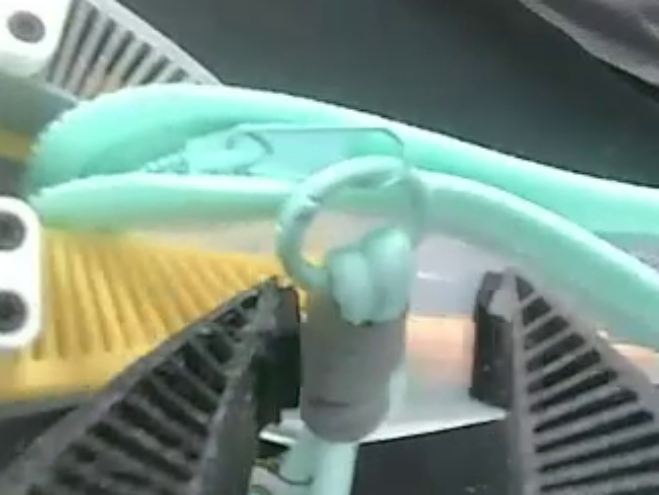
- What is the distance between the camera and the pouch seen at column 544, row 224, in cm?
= 14.8
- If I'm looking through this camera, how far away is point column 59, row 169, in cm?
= 13.8
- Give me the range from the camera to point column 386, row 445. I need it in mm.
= 331
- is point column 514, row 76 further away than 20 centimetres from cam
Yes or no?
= yes
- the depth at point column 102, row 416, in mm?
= 100
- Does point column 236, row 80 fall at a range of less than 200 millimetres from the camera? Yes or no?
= no
